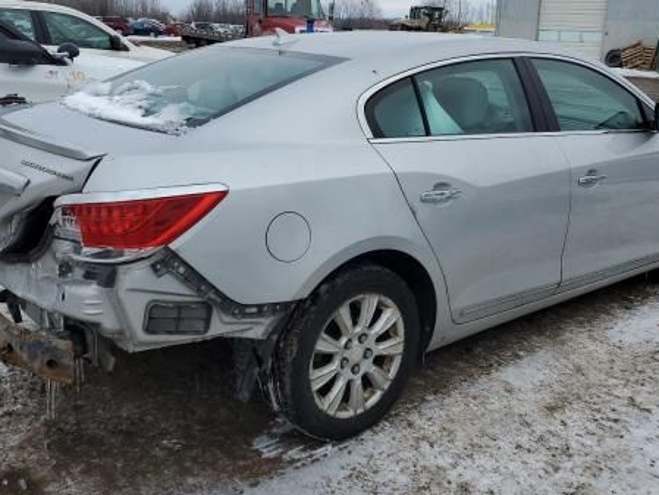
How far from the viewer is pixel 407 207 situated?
3.01 m

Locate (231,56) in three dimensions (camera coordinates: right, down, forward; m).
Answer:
(-0.46, -0.89, 3.65)

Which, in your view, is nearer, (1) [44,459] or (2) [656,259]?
(1) [44,459]

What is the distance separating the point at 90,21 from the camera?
8783 millimetres

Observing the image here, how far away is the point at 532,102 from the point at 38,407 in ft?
8.52

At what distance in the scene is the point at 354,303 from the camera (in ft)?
9.66

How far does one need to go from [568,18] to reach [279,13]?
13.8 metres

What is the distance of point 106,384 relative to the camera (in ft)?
11.5

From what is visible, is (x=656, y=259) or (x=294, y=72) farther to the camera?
(x=656, y=259)

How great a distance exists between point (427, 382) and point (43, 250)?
179 cm

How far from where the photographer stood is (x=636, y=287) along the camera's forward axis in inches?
192

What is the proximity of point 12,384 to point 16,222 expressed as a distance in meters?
1.07

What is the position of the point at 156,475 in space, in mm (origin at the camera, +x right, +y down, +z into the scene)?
(-621, 815, 2874)

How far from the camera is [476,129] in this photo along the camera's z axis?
345 cm

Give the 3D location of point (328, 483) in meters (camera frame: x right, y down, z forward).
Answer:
(0.00, 0.84, 2.84)

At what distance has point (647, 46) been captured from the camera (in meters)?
28.7

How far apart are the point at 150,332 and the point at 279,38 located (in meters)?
1.85

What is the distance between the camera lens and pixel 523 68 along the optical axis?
12.3ft

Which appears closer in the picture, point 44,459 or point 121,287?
point 121,287

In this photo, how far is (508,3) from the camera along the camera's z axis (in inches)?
1305

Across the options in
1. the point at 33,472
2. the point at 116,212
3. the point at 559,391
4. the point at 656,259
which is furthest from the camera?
the point at 656,259

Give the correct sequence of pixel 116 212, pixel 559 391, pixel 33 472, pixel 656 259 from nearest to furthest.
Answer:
pixel 116 212 → pixel 33 472 → pixel 559 391 → pixel 656 259

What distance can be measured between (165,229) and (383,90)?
46.1 inches
